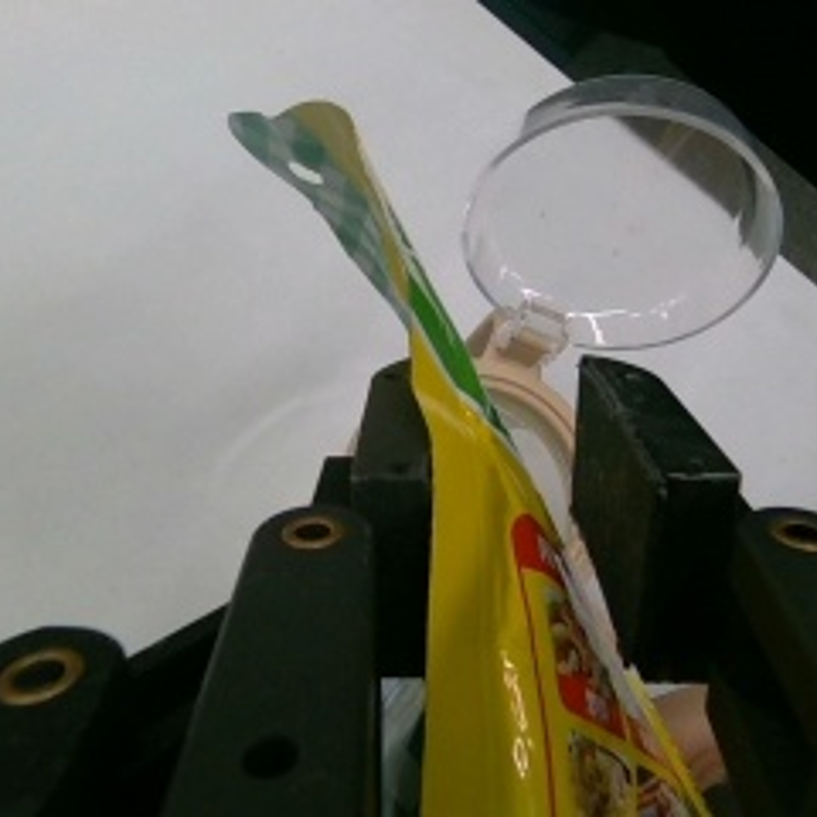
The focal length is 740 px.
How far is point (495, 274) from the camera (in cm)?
20.9
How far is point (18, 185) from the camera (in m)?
0.300
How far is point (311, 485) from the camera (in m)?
0.295
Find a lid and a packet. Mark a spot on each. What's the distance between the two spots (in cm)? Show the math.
Lid: at (624, 212), depth: about 19.5 cm
Packet: at (549, 743), depth: about 6.8 cm
Offset in the image plane: about 9.2 cm
Depth offset = 19.5 - 6.8 = 12.7 cm
Total distance = sqrt(offset in the image plane^2 + depth offset^2) = sqrt(9.2^2 + 12.7^2) = 15.7 cm
